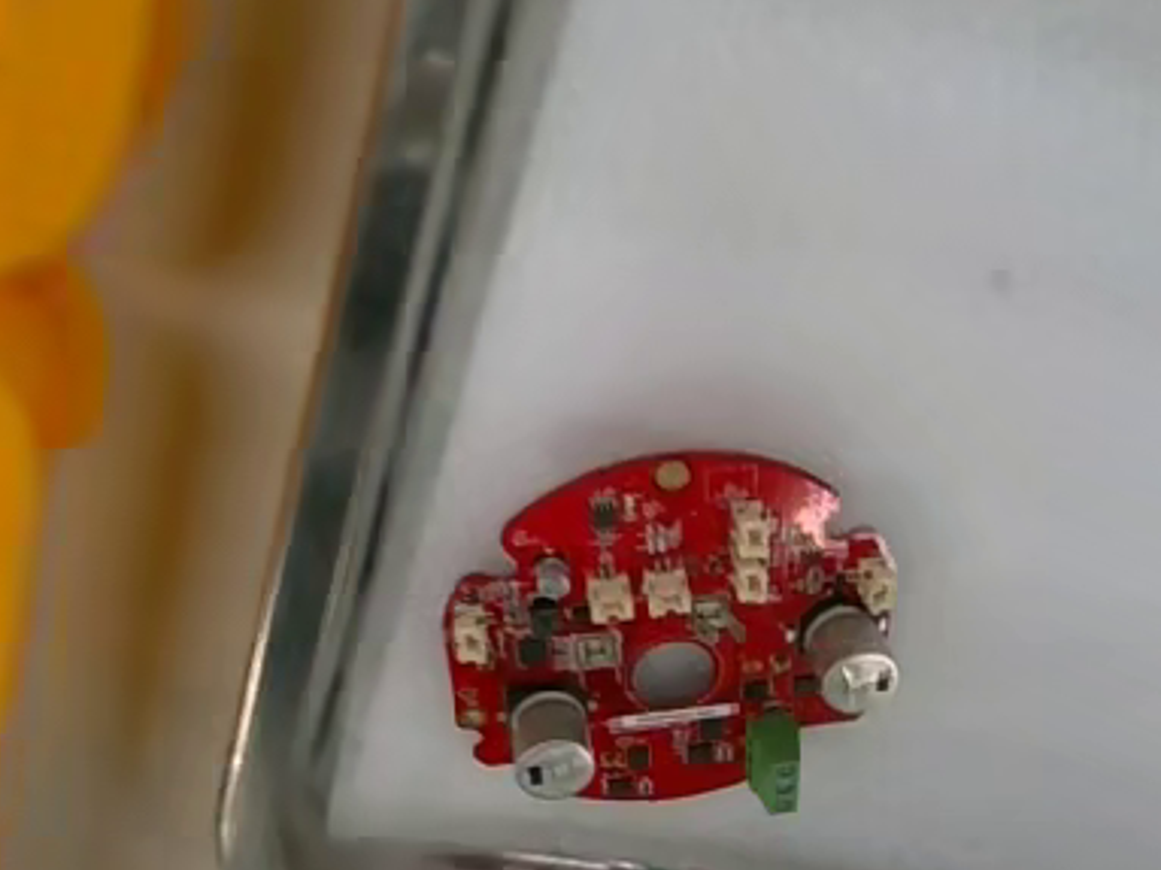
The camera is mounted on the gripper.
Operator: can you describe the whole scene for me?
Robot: a red circuit board with a hole in the middle lies on a pale grey surface with a shiny metallic edge along the left. the board has two silver cylindrical capacitors, several small cream connectors and a green terminal block. blurry orange-yellow shapes are visible at the left side of the photo.
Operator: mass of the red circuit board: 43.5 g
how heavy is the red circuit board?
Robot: the red circuit board weighs 43.5 g.
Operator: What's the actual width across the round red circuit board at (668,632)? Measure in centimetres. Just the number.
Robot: 8.8
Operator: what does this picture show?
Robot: it shows a red circuit board with electronic parts on it, lying on a pale surface with a metal rim.
